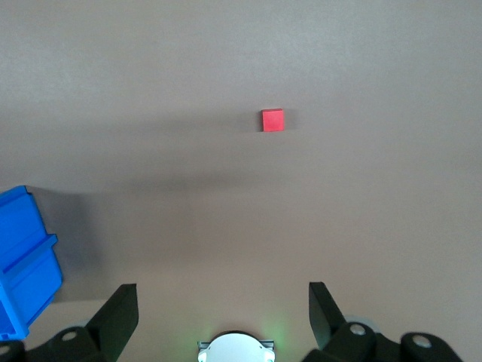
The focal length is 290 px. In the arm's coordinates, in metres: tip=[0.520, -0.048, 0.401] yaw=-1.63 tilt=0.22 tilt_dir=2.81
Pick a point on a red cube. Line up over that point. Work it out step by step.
Red cube: pixel (273, 120)
Spot straight below the gripper: (247, 144)
Offset right in the picture ≈ 0.046 m
Offset up in the picture ≈ 0.049 m
Picture right, in the arm's axes = (cos(yaw), sin(yaw)) = (cos(-1.63), sin(-1.63)) = (-0.059, -0.998)
Picture up, in the arm's axes = (-sin(yaw), cos(yaw)) = (0.998, -0.059)
Move = offset right × picture right + offset up × picture up = 0.046 × (-0.059, -0.998) + 0.049 × (0.998, -0.059) = (0.046, -0.049) m
Target = tip + move = (0.520, -0.048) + (0.046, -0.049) = (0.566, -0.097) m
Distance to move = √(0.046² + (-0.049)²) = 0.067 m
Lined up before moving (within 0.02 m)? 0.067 ≥ 0.02, so no
